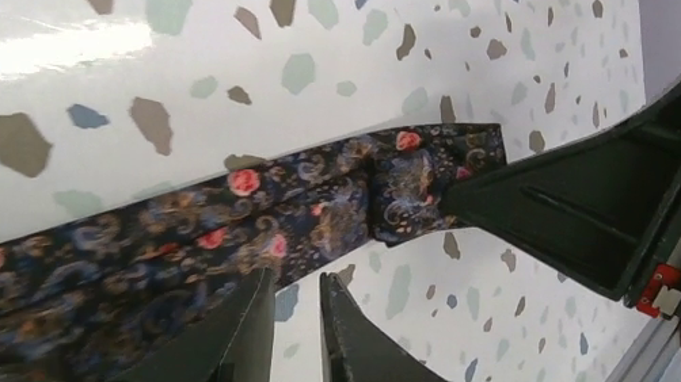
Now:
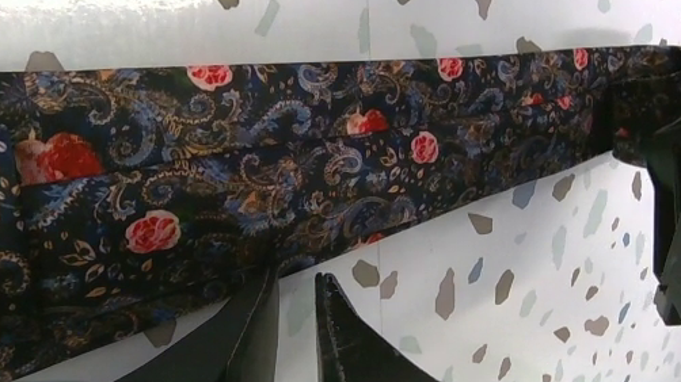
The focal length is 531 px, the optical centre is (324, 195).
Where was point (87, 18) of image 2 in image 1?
out of view
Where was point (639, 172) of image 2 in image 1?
[451, 233]
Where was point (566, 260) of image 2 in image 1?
hidden
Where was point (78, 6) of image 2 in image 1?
out of view
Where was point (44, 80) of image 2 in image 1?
out of view
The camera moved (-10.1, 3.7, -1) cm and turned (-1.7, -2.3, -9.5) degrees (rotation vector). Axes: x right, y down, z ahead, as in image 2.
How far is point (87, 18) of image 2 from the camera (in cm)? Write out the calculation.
Same point in image 1: out of view, so can't triangulate
Depth by eye ≈ 11.2 cm
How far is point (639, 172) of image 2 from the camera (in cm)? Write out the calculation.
Same point in image 1: (451, 233)
Lens distortion: small
Corrected for the turn = (451, 233) rotated by (1.7, 2.3, 9.5) degrees = (467, 240)
Parallax in x = 467 - 639 = -172 px
Pixels from centre = 467 - 324 = 143 px
Depth = (focal length · move right - pixels from centre · move ahead) / parallax = (531 · (-10.1) - 143 · (-1)) / (-172) = (-5363.1 - (-143)) / (-172) = -5220.1 / (-172) = 30.3 cm
